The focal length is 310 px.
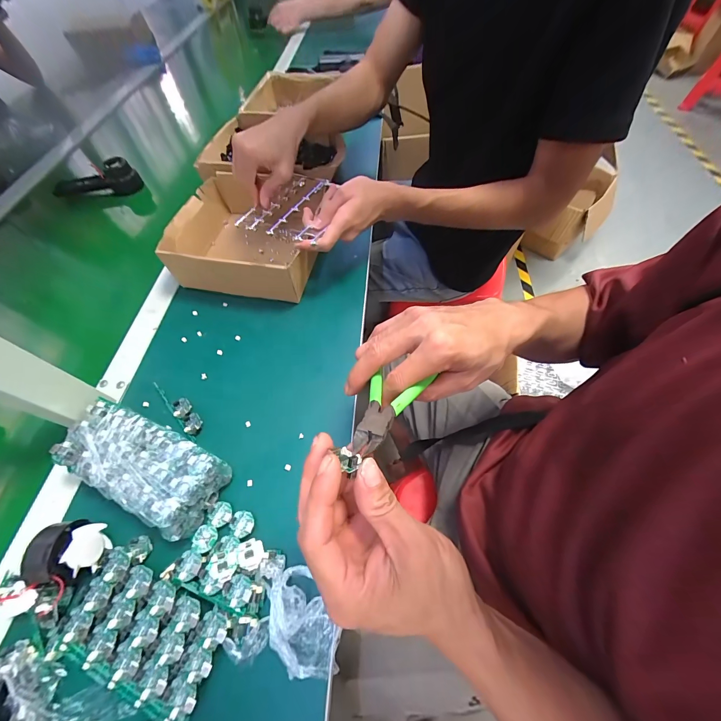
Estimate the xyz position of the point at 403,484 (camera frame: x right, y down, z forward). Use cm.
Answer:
(8.1, 23.3, 58.2)

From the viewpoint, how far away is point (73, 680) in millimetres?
265

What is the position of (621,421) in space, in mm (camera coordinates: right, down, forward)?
(191, 45, 227)

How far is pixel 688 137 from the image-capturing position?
5.576 ft

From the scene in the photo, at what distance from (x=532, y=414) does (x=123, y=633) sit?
20.06 inches

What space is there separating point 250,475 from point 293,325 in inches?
8.46

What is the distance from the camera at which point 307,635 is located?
270 millimetres

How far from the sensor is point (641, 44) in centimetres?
30.6

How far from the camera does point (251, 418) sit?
0.385 meters

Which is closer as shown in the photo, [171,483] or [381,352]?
[381,352]

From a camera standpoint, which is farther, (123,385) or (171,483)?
(123,385)

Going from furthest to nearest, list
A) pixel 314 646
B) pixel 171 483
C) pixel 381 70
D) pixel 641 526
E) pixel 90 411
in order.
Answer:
1. pixel 381 70
2. pixel 90 411
3. pixel 171 483
4. pixel 314 646
5. pixel 641 526

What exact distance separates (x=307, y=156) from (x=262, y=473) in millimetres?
618

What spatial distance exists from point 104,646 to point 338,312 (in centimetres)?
42.7

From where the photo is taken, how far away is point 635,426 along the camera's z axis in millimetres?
211

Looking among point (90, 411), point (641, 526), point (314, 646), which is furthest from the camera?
point (90, 411)

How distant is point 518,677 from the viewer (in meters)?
0.195

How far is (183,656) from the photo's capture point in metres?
0.257

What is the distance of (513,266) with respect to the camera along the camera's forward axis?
4.492ft

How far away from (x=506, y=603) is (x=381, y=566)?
253 millimetres

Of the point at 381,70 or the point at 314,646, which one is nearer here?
the point at 314,646

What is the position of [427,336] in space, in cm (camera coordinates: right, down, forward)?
(5.2, -1.8, 24.0)

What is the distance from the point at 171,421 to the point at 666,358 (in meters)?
0.478
